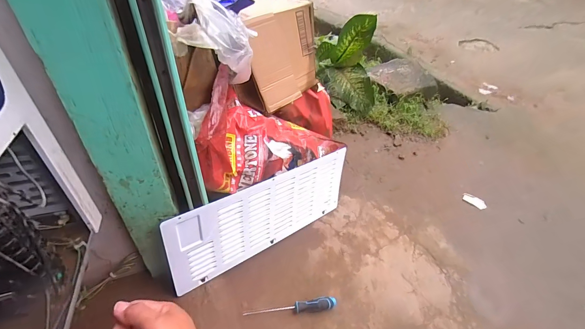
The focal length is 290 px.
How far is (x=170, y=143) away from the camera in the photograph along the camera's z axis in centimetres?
56.4

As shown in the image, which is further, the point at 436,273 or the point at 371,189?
the point at 371,189

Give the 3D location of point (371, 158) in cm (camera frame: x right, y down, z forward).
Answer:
(37.5, -2.7, 138.4)

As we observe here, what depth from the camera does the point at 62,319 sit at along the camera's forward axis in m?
0.438

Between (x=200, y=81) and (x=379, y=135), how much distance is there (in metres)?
1.062

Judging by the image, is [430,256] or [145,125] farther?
[430,256]

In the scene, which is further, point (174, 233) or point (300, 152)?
point (300, 152)

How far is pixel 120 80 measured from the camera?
0.459m

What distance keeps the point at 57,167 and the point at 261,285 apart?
59.1 cm

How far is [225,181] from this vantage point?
77.4cm

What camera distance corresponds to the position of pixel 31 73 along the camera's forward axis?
0.426m

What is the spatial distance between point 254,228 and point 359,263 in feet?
1.177

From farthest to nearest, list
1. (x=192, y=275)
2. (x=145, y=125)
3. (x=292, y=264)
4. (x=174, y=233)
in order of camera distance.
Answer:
(x=292, y=264)
(x=192, y=275)
(x=174, y=233)
(x=145, y=125)

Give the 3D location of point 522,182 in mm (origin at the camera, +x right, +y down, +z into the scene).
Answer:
(969, 76, 1235)

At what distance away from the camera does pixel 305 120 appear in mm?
1193

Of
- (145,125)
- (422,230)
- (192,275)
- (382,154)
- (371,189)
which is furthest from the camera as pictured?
(382,154)

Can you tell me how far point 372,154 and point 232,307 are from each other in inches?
37.23

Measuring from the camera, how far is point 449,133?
1563 mm

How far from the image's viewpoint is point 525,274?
0.947 m

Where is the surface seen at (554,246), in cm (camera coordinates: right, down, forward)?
(93.4, 29.4, 104.3)

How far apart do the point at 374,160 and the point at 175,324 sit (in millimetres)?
1186

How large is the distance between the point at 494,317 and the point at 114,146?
3.537 feet

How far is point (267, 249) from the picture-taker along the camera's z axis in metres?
0.960
